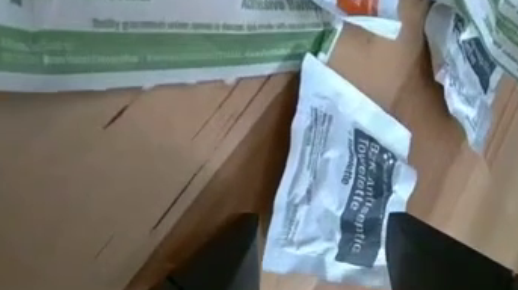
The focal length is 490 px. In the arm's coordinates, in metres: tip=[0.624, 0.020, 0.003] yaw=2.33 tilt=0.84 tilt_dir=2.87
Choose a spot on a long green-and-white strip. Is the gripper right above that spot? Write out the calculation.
Long green-and-white strip: at (139, 3)
Going straight down, the gripper lands at: (300, 229)
Gap right in the image ≈ -0.042 m
Gap up in the image ≈ 0.044 m
Image right, in the arm's axes = (cos(yaw), sin(yaw)) = (cos(2.33), sin(2.33)) = (-0.688, 0.725)
Image up, in the arm's axes = (-sin(yaw), cos(yaw)) = (-0.725, -0.688)
Move = gap right × image right + gap up × image up = -0.042 × (-0.688, 0.725) + 0.044 × (-0.725, -0.688) = (-0.003, -0.061) m
Target = tip + move = (0.624, 0.020) + (-0.003, -0.061) = (0.621, -0.041) m
Length of the move = √((-0.003)² + (-0.061)²) = 0.061 m
Lined up (within 0.02 m)? 0.061 ≥ 0.02, so no
